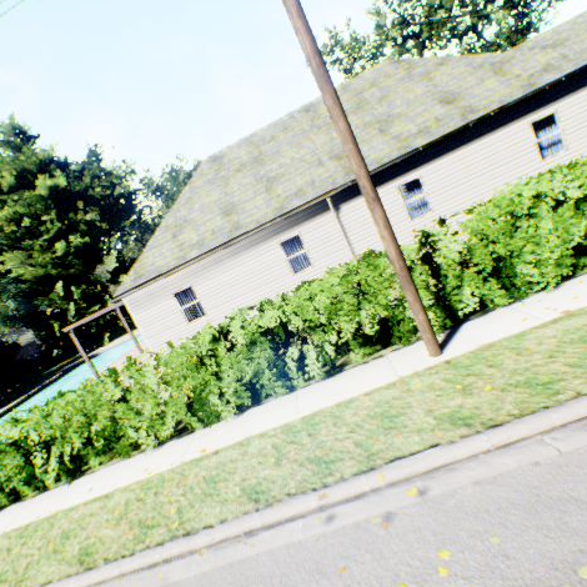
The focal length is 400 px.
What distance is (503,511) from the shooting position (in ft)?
11.6

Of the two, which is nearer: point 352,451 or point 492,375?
point 352,451

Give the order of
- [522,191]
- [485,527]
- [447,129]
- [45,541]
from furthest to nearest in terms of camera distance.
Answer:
[447,129]
[522,191]
[45,541]
[485,527]

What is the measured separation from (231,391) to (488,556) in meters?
5.23

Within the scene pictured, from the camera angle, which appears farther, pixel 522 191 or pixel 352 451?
pixel 522 191

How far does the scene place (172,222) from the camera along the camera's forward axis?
18320 mm

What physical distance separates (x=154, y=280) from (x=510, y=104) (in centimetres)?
1484

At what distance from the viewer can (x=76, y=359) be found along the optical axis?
40808 mm

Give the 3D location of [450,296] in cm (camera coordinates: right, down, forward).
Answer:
(266, 7, 712)

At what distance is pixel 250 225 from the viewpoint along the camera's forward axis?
1621 cm

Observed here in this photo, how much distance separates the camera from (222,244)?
16.2 meters

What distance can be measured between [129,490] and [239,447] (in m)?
2.15

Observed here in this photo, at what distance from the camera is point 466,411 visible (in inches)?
192

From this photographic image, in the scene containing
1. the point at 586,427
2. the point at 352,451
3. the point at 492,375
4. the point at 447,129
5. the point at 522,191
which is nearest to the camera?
the point at 586,427

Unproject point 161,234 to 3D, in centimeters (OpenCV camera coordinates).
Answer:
(-613, -270, 1810)

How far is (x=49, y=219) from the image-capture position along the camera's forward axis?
37.5 metres

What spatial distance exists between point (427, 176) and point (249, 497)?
14148mm

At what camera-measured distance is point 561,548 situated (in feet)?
9.98

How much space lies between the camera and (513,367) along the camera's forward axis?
537 cm

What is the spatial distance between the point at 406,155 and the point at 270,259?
6425 mm

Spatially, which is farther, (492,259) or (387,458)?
(492,259)

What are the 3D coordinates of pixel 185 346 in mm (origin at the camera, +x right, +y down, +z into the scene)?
(-2099, 1029, 7477)

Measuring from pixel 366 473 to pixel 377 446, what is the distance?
0.48 m
